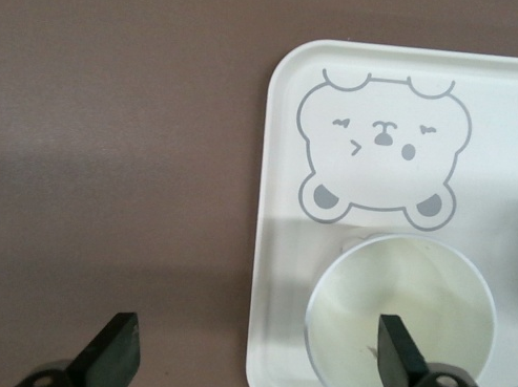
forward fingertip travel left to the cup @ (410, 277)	73 millimeters.
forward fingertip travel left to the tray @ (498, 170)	84 millimeters.
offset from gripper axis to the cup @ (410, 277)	84 millimeters to the right; 1 millimeter up.
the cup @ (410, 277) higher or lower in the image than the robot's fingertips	Higher.
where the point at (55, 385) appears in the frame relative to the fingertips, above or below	Below.
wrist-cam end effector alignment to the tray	139 millimeters to the right; 63 millimeters up.
